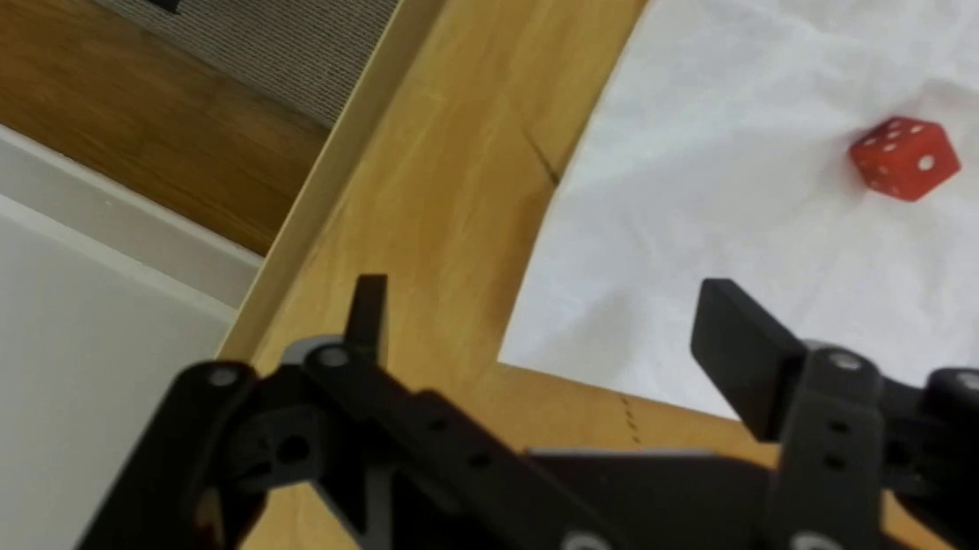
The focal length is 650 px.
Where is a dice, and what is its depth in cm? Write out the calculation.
Location: (902, 155)
Endpoints: (882, 124), (929, 191)
Apparent size = √((929 - 882)² + (191 - 124)²) = 82 px
Physical size ≈ 2.0 cm
Distance from the camera = focal length × physical size / apparent size = 650 × 2.0 / 82 = 15.9 cm
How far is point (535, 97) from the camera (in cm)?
16.7
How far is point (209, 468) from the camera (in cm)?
8.8
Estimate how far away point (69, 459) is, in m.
0.648
